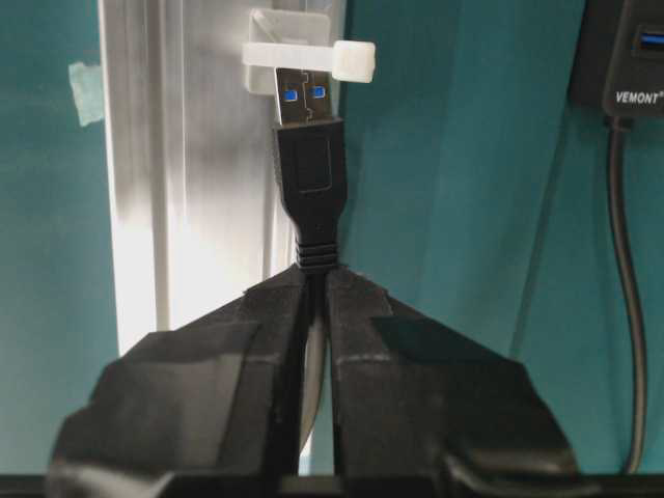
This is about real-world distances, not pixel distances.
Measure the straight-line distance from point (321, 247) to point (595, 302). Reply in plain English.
Estimated: 15.0cm.
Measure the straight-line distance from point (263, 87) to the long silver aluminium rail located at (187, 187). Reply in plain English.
Estimated: 3.5cm.
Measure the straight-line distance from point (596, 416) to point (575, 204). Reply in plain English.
Estimated: 10.2cm.
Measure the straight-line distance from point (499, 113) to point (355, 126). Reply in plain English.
Estimated: 4.8cm.
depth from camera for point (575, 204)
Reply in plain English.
Close to 24.0cm.
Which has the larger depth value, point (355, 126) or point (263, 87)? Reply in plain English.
It would be point (355, 126).
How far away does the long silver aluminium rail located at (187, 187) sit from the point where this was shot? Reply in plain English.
Maybe 18.6cm.
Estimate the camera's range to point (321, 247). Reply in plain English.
Looks like 15.4cm.
